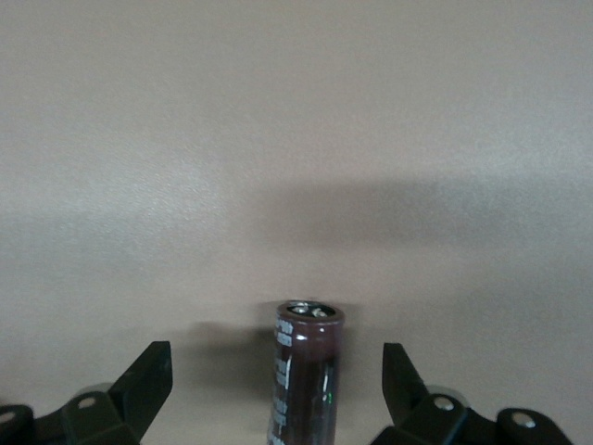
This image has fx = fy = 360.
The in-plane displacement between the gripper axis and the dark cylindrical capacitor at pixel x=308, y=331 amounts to 1 inch right and 1 inch up.
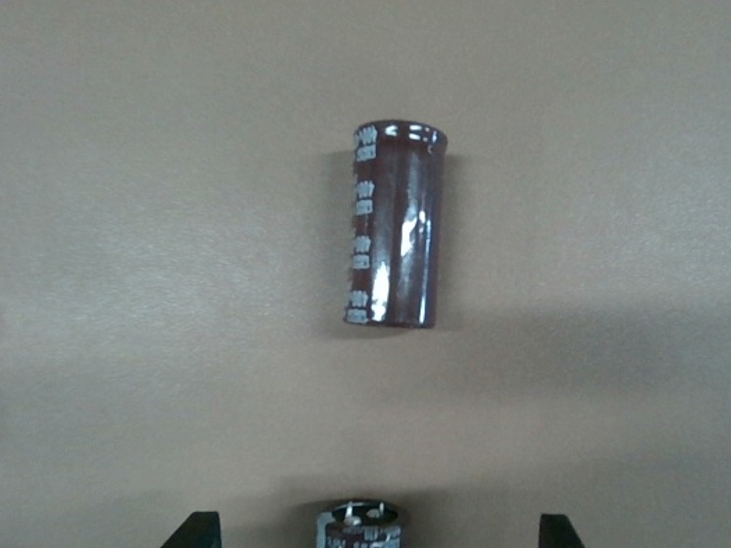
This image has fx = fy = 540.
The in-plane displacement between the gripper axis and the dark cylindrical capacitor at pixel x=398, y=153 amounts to 0 inches right and 5 inches up.
